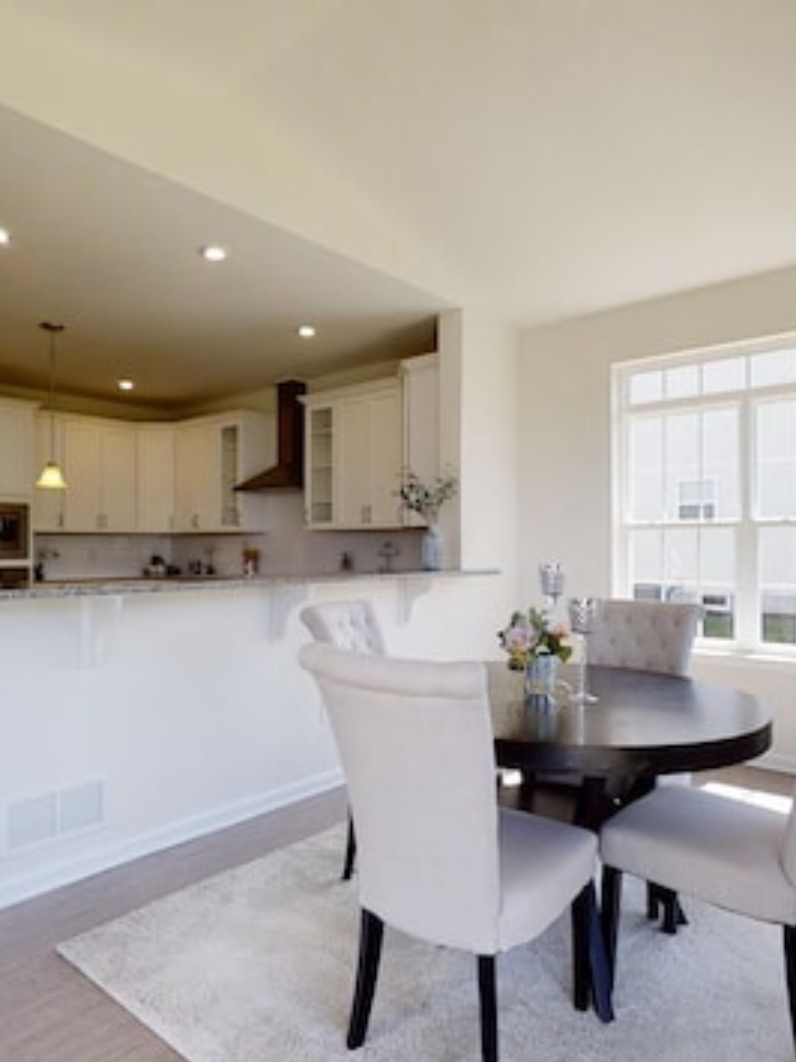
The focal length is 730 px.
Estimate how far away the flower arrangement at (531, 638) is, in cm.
239.5
